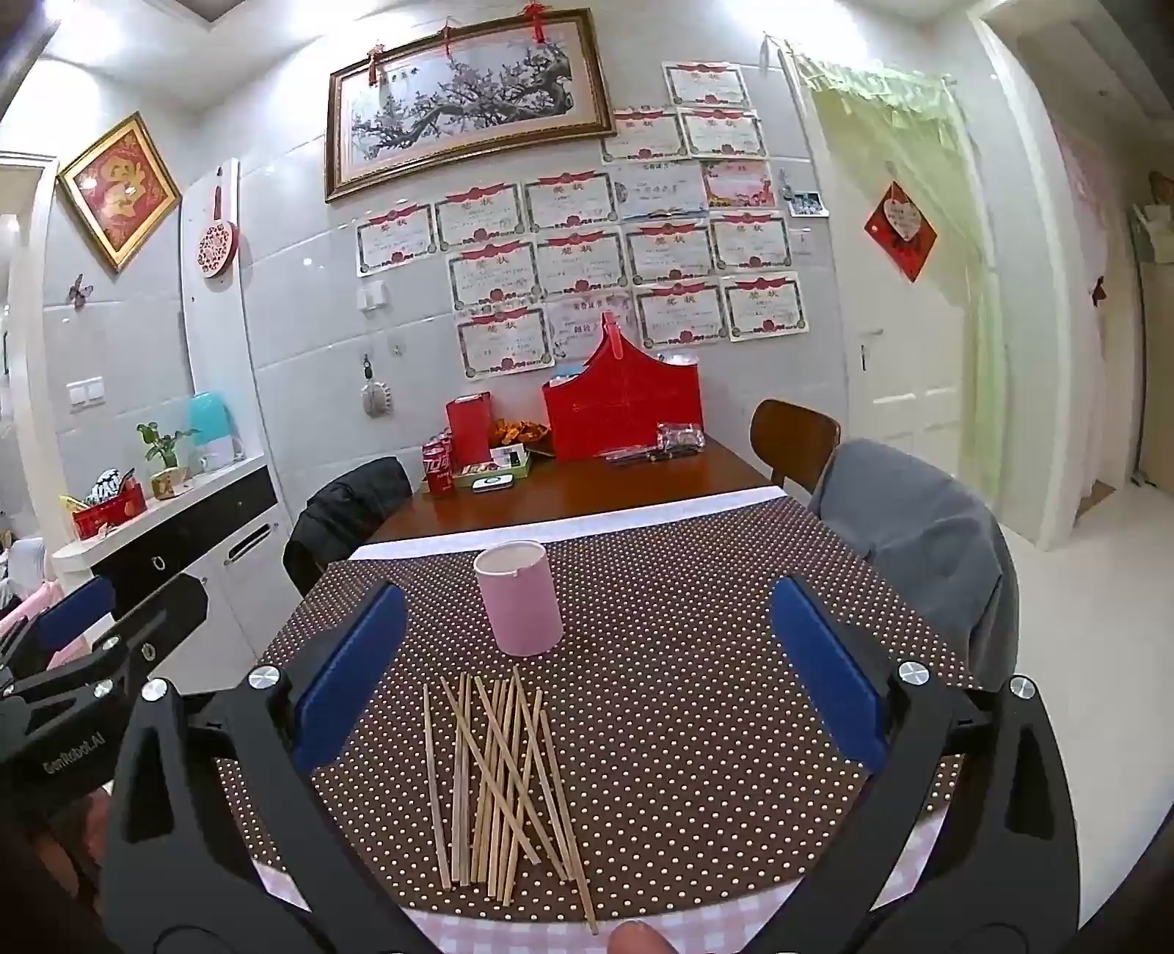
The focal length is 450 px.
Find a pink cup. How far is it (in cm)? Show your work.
Location: (515, 581)
Endpoints: (485, 608), (554, 589)
Apparent span = sqrt((554 - 485)^2 + (608 - 589)^2) = 72 px
True span ≈ 7.7 cm
Distance from the camera = focal length * true span / apparent span = 450 * 7.7 / 72 = 48.1 cm
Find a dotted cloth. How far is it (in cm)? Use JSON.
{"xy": [711, 787], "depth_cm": 26.6}
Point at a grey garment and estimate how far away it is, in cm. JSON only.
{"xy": [919, 528], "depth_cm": 50.3}
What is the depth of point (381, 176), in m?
1.147
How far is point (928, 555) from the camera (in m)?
0.461
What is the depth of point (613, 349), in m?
1.114
